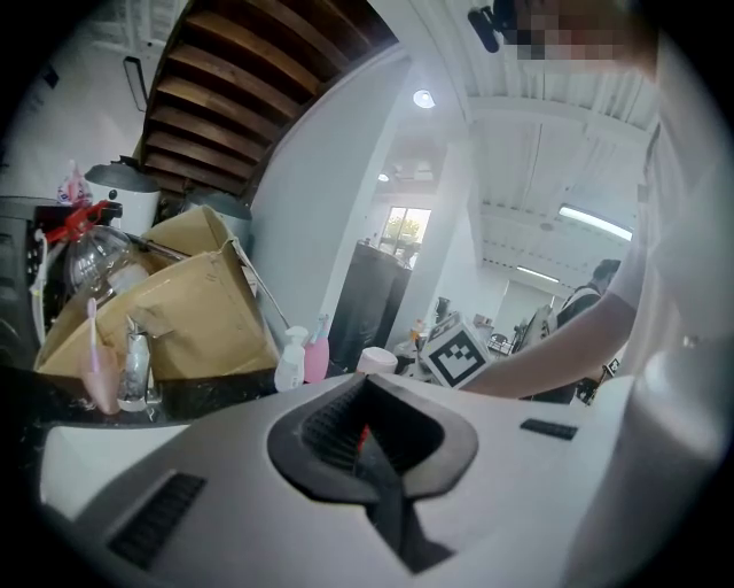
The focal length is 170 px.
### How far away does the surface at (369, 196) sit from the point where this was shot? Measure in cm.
~78.6 cm

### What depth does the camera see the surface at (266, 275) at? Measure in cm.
~123.2 cm

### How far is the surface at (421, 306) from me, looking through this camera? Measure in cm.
~140.0 cm

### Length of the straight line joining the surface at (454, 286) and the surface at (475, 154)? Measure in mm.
~4733 mm

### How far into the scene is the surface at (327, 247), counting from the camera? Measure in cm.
~81.0 cm

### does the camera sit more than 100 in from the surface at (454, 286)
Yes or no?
yes

